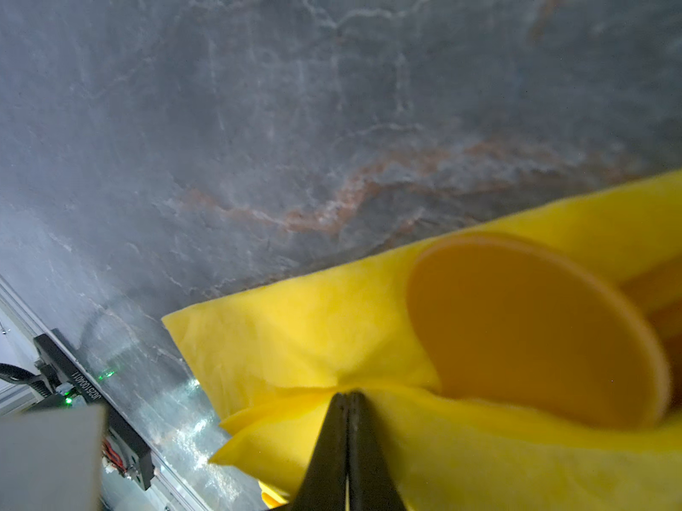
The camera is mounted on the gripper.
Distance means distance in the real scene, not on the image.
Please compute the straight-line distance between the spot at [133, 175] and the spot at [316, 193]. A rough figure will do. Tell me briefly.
Somewhere around 10 cm.
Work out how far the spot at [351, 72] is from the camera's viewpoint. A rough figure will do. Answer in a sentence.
It's 6 cm away.
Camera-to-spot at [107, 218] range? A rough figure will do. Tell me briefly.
Roughly 15 cm from the viewpoint.
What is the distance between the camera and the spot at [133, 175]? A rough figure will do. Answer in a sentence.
It's roughly 12 cm from the lens.
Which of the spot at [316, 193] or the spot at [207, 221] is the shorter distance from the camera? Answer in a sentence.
The spot at [316, 193] sits closer.
